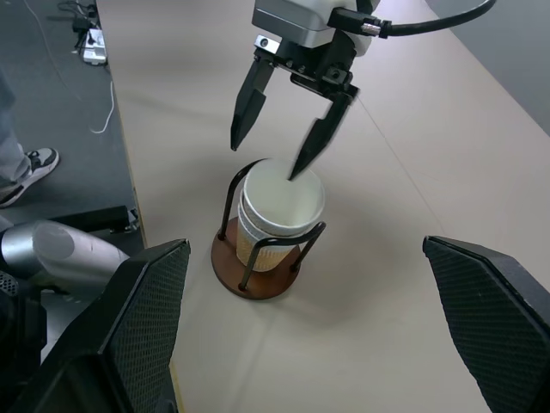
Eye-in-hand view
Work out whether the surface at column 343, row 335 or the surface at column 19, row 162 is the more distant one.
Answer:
surface at column 19, row 162
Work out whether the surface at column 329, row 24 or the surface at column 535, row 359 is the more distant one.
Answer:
surface at column 329, row 24
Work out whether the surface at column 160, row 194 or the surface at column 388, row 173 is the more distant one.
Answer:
surface at column 388, row 173
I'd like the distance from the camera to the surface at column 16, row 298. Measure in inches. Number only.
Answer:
16.0
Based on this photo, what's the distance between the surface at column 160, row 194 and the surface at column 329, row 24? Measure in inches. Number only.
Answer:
11.2
